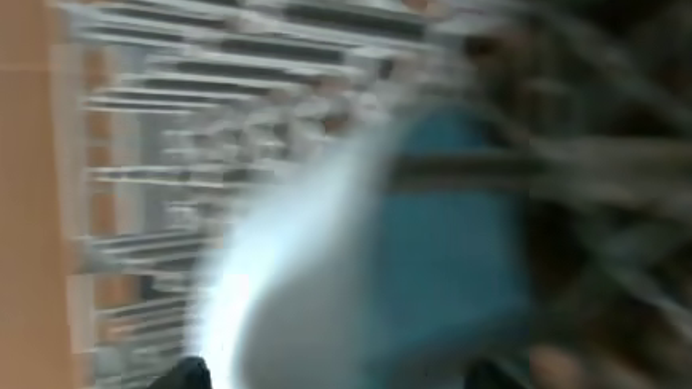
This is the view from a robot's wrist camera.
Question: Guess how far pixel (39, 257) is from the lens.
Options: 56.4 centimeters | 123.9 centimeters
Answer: 56.4 centimeters

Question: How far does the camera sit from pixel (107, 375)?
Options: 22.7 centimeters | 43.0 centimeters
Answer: 43.0 centimeters

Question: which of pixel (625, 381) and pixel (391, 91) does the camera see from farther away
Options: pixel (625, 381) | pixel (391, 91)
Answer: pixel (391, 91)

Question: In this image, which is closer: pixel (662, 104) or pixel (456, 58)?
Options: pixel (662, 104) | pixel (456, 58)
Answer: pixel (662, 104)

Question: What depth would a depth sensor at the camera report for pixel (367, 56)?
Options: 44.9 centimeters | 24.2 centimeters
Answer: 24.2 centimeters

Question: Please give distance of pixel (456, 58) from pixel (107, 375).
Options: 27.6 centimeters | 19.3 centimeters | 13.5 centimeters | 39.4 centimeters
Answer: 39.4 centimeters

